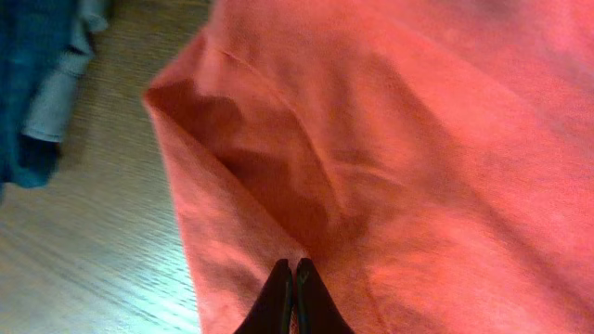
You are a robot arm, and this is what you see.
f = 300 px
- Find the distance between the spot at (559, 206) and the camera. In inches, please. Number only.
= 3.6
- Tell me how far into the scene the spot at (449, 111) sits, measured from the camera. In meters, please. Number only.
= 0.100
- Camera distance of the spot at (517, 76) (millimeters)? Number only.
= 92
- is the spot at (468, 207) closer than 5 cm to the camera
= nope
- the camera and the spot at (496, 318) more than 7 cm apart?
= yep
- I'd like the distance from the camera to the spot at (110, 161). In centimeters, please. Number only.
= 15.9
